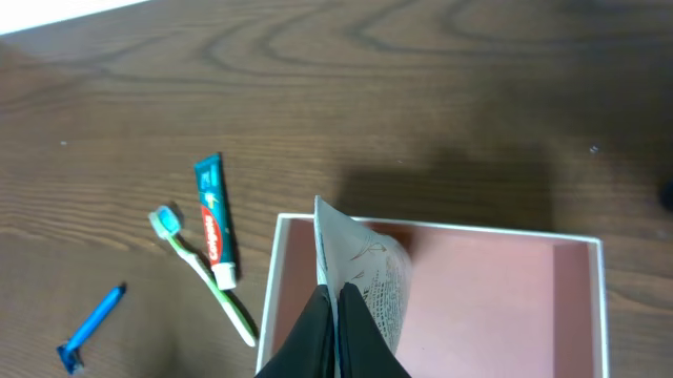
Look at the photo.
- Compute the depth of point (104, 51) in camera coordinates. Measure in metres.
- The depth is 0.500 m.
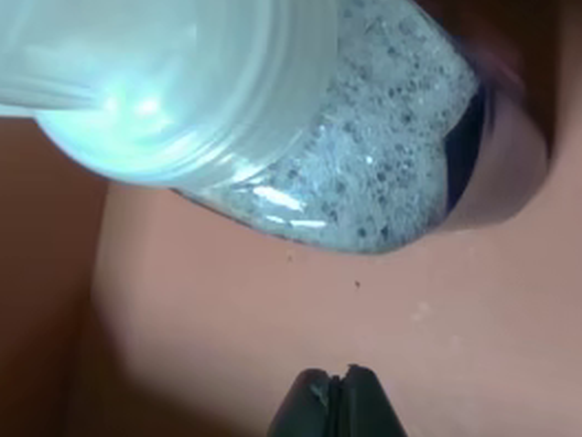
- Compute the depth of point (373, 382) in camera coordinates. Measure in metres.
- The depth is 0.091 m.
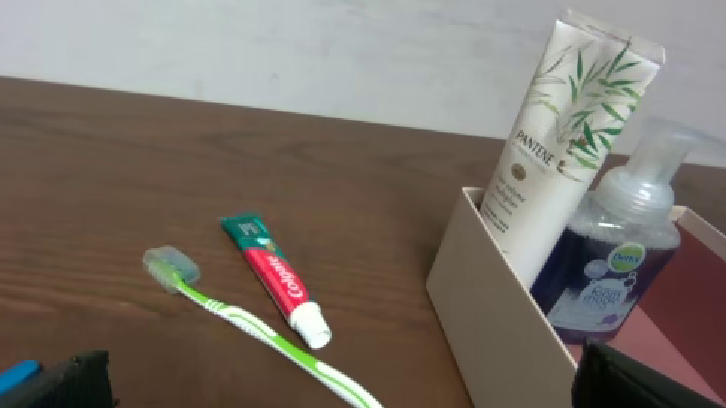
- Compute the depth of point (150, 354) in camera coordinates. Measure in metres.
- The depth is 0.276 m.
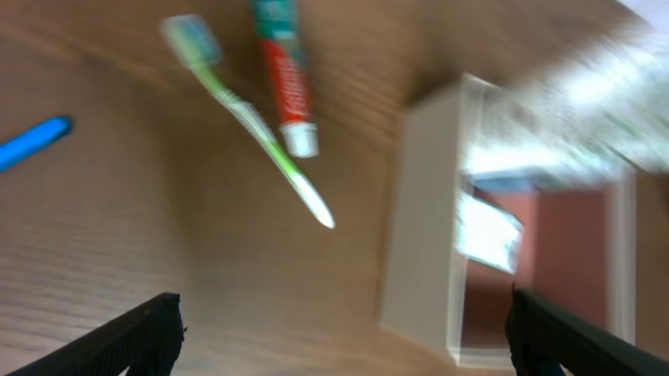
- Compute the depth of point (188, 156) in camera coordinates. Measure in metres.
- The depth is 0.247 m.
